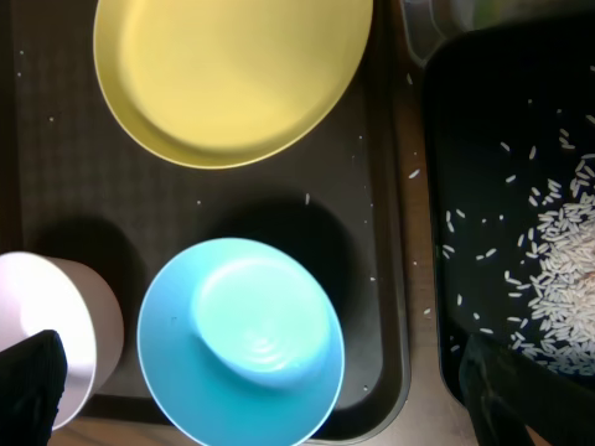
Check whether pixel <311, 148> lies at a greater depth than pixel <20, 21>. (yes/no) -> no
Check whether pixel <122, 240> lies at a greater depth than pixel <493, 255>. (yes/no) -> yes
How far is pixel <305, 136> from where the picture was taken, in cm? -> 25.3 cm
